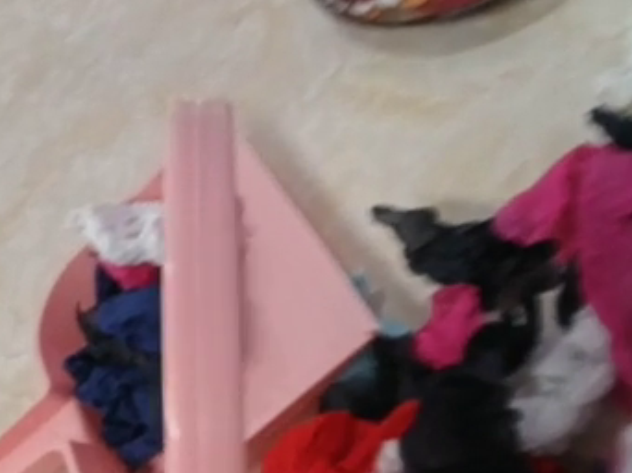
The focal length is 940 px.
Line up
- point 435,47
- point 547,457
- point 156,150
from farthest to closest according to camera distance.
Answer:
1. point 156,150
2. point 435,47
3. point 547,457

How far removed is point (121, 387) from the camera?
0.360 metres

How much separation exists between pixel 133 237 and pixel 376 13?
0.455 feet

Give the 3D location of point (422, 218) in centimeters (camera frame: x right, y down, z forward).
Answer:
(3.6, -0.6, 32.0)

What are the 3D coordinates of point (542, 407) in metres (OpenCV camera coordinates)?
(0.062, 0.046, 0.252)

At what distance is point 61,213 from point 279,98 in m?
0.137

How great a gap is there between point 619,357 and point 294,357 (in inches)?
5.09

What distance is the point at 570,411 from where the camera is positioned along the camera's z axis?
9.87 inches

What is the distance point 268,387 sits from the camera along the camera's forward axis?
340 millimetres

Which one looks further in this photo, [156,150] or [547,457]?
[156,150]

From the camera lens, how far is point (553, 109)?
339 millimetres

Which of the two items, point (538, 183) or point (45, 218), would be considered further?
point (45, 218)

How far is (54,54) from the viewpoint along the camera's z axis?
0.562 meters

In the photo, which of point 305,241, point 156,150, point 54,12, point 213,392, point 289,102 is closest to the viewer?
point 213,392

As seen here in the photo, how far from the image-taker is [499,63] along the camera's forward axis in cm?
36.3

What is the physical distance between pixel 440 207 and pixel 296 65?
11.9cm

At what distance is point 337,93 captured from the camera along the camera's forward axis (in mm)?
406

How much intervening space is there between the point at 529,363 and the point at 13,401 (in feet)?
0.868

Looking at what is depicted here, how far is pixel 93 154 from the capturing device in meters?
0.486

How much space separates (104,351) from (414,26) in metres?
0.188

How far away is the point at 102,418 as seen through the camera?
36.7 cm

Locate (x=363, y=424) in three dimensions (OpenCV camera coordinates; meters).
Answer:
(0.015, 0.058, 0.289)

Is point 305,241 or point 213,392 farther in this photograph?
point 305,241
